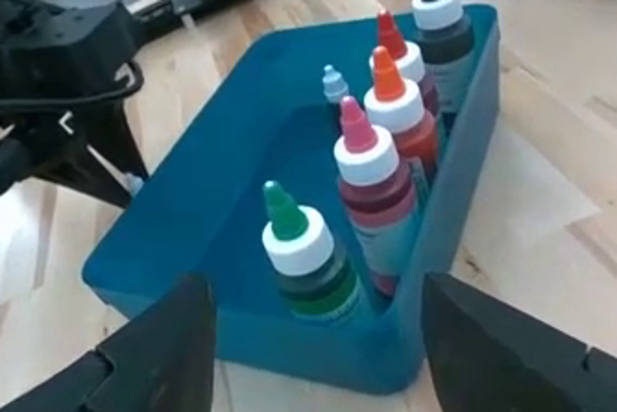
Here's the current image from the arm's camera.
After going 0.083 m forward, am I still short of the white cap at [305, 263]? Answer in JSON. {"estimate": true}
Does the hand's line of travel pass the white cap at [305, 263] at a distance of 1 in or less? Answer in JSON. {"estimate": false}
